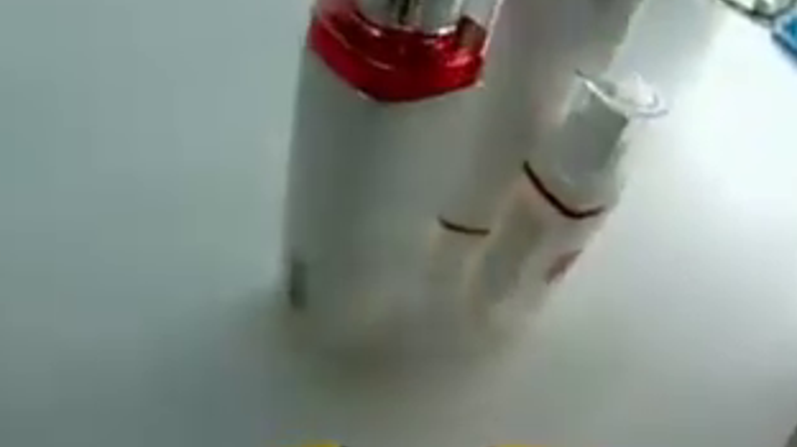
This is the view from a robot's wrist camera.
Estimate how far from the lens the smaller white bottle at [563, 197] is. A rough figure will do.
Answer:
16 cm.
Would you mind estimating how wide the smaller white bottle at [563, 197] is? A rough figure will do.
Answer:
3 cm.
